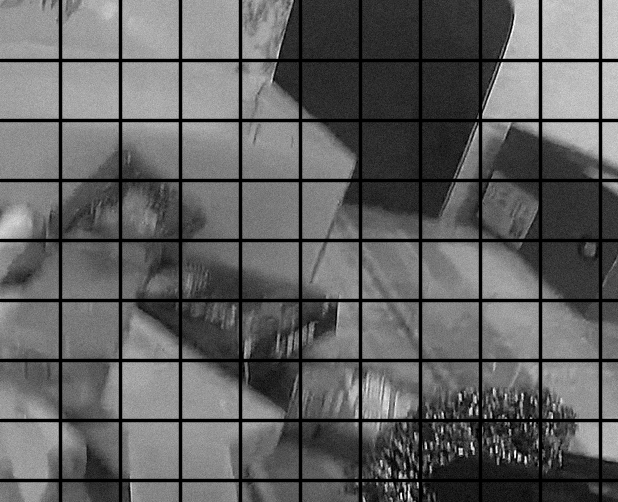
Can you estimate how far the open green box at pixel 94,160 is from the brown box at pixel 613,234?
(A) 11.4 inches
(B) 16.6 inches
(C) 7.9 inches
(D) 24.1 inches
B
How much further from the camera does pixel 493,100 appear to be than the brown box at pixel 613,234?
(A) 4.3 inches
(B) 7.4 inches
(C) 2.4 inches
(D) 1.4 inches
A
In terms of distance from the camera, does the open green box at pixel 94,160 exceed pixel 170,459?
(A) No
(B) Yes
B
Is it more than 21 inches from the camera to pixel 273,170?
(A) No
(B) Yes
A
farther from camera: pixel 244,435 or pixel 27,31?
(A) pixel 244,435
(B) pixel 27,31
B
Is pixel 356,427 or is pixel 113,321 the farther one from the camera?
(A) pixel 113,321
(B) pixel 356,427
B
